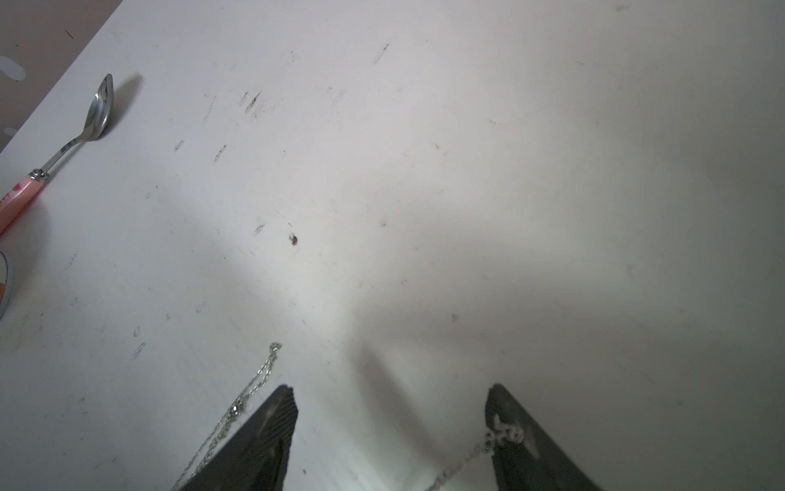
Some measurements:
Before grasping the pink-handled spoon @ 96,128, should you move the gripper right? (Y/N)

N

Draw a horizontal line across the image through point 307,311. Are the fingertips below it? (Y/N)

Y

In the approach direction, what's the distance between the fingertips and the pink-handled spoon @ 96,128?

0.164 meters

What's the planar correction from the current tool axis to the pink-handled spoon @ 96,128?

left by 0.231 meters, then up by 0.066 meters

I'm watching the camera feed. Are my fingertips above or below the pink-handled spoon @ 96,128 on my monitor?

below

